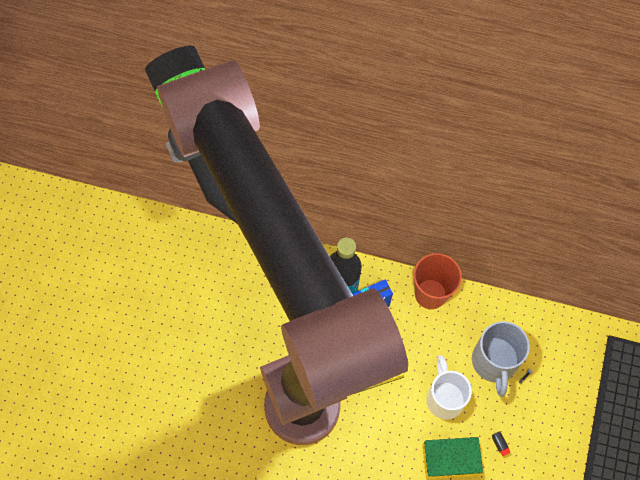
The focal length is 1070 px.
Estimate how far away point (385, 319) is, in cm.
112.3
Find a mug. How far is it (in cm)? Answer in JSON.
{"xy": [448, 392], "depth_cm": 186.5}
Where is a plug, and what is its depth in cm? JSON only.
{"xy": [500, 443], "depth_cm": 182.1}
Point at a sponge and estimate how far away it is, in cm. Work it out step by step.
Pixel: (452, 458)
Endpoints: (424, 459), (480, 456)
Apparent size = sqrt((480 - 424)^2 + (459 - 456)^2) = 56 px
Real size: about 9.5 cm
Distance from the camera = focal length * real size / apparent size = 1070 * 9.5 / 56 = 181.5 cm
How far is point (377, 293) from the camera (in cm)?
114.6
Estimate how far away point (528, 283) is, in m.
2.797
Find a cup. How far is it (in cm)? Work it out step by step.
Pixel: (436, 280)
Endpoints: (415, 297), (453, 260)
Apparent size = sqrt((453 - 415)^2 + (297 - 260)^2) = 53 px
Real size: about 9.3 cm
Distance from the camera = focal length * real size / apparent size = 1070 * 9.3 / 53 = 187.8 cm
